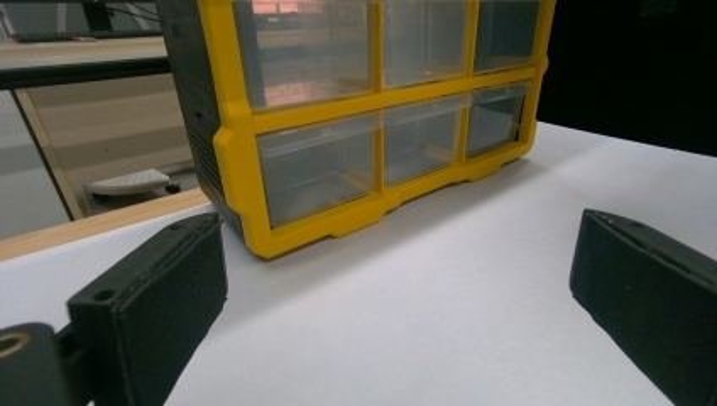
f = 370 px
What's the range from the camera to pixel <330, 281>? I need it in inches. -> About 11.1 in.
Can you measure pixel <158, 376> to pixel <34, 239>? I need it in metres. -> Somewhere around 0.421 m.
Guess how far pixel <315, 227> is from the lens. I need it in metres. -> Around 0.315 m.
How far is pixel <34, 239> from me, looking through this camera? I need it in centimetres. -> I'd estimate 36.9 cm.
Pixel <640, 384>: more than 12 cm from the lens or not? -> Yep.
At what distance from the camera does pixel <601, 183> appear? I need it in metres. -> About 0.418 m from the camera.
